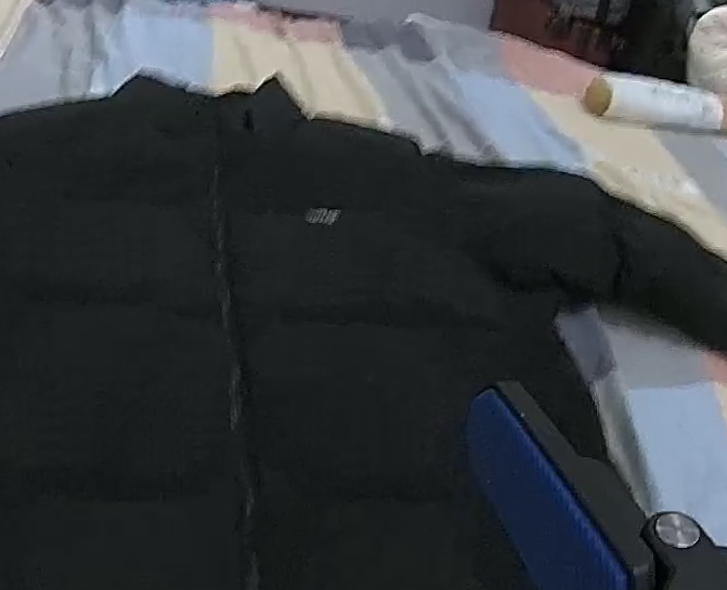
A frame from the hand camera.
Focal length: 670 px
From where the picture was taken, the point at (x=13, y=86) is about 27.3 inches away.
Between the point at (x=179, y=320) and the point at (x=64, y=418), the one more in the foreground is the point at (x=64, y=418).
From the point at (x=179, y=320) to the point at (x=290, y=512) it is 6.9 inches.
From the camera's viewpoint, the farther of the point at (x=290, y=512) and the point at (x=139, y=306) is the point at (x=139, y=306).
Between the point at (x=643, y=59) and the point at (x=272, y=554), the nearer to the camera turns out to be the point at (x=272, y=554).
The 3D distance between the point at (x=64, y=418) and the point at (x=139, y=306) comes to 4.6 inches.
